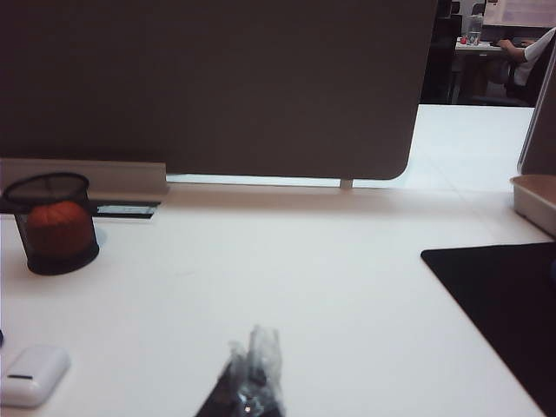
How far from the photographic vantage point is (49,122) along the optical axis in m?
0.679

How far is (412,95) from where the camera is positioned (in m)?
0.645

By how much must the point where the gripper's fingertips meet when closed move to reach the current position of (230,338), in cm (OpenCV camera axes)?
(-4.4, 9.5, 30.4)

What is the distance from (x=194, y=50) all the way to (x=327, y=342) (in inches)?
18.76

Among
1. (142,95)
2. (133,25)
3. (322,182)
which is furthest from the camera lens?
(322,182)

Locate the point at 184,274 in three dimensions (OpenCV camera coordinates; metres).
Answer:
(-0.123, 0.084, 0.494)

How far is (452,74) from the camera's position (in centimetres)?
367.3

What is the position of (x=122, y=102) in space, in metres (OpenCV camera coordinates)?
(-0.268, -0.174, 0.660)

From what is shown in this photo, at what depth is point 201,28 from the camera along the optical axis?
603mm

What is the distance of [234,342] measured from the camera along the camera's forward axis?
39.6 cm

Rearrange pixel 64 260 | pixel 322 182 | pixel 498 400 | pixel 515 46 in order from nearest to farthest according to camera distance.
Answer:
pixel 498 400 → pixel 64 260 → pixel 322 182 → pixel 515 46

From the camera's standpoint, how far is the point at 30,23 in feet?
1.981

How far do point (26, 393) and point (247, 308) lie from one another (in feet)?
0.691

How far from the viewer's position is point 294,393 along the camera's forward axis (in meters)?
0.347

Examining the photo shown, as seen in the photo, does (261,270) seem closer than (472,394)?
No

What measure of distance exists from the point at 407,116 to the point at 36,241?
56.9 cm

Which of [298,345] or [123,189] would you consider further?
[123,189]

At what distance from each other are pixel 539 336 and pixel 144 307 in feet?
1.378

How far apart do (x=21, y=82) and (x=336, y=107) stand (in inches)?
20.42

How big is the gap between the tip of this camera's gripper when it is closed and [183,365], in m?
0.307

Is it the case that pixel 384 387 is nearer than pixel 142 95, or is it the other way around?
pixel 384 387

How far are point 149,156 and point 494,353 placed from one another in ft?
1.949

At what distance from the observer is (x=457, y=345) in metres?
0.399

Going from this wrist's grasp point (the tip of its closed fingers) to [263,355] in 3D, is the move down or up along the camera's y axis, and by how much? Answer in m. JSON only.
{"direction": "down", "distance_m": 0.106}

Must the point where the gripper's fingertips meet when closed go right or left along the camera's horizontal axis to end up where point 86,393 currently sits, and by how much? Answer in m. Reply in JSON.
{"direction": "left", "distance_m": 0.160}

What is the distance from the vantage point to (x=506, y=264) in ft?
1.726

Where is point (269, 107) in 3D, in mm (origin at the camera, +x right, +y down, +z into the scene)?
(-22, -167, 659)
